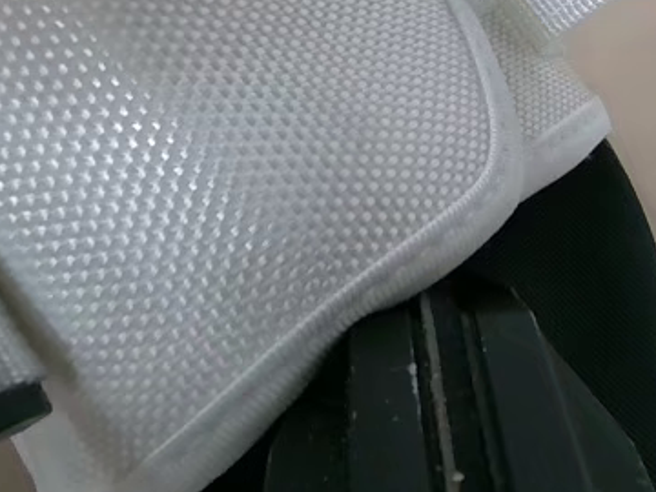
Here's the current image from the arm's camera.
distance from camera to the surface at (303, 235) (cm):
7.1
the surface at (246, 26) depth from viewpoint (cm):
7.4
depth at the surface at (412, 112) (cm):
8.0
